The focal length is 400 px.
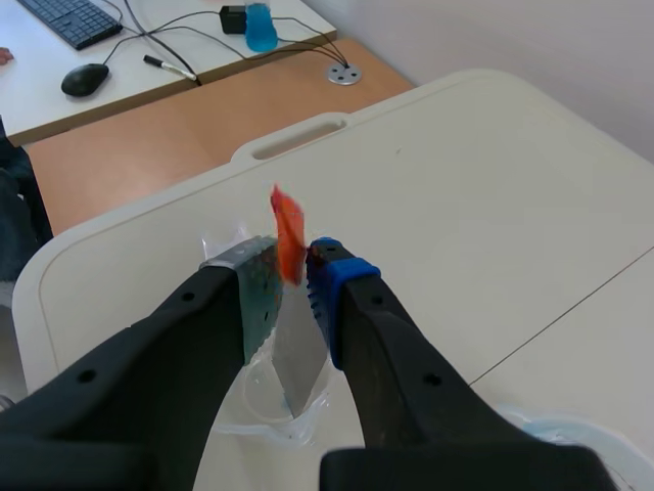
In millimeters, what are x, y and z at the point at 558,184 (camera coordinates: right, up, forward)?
(204, 53, 359)

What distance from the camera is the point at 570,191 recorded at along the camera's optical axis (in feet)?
1.163

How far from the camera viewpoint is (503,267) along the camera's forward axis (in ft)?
1.018

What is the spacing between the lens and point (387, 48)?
2.682ft

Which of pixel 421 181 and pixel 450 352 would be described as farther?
pixel 421 181

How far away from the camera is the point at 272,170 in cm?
36.2

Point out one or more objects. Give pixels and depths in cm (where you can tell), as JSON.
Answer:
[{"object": "keyboard", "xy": [71, 19], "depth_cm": 87.5}, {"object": "mouse", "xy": [84, 79], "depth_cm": 74.3}, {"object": "orange handle", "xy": [286, 230]}]

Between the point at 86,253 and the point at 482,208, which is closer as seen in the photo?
the point at 86,253

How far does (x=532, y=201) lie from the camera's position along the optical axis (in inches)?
13.74

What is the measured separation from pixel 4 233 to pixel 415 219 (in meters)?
1.085

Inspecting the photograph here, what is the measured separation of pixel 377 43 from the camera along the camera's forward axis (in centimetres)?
83.9

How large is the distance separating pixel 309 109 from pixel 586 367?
62.7 cm

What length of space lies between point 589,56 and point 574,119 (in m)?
0.161

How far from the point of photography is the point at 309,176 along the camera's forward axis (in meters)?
0.360

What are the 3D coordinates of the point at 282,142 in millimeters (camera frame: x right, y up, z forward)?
(-51, 100, 397)

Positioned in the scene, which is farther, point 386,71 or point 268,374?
point 386,71

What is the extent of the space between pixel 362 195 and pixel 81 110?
64.6 centimetres

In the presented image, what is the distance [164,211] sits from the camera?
332 millimetres
